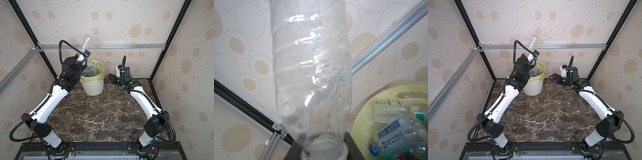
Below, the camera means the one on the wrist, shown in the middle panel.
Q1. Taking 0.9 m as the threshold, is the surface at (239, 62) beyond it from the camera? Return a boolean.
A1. False

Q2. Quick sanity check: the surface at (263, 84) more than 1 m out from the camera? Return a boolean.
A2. False

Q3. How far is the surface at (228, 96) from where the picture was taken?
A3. 0.467 m, roughly.

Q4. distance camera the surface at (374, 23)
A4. I'd say 0.323 m.

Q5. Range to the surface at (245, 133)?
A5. 0.466 m from the camera.

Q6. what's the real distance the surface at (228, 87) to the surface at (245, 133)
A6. Around 0.206 m, point to point.

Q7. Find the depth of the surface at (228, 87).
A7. 0.474 m, roughly.

